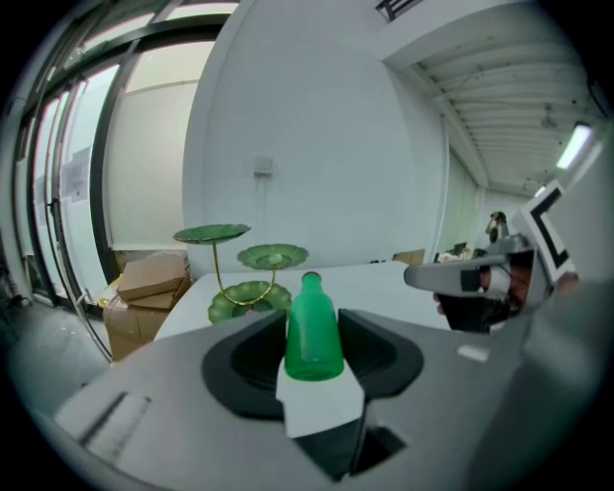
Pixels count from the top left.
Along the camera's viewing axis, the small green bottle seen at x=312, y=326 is ten centimetres out.
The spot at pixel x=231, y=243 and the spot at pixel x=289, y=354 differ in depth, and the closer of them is the spot at pixel x=289, y=354.
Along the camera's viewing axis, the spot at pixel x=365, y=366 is seven centimetres out.
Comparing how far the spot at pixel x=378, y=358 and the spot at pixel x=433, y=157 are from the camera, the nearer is the spot at pixel x=378, y=358.
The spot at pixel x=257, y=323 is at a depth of eight centimetres.
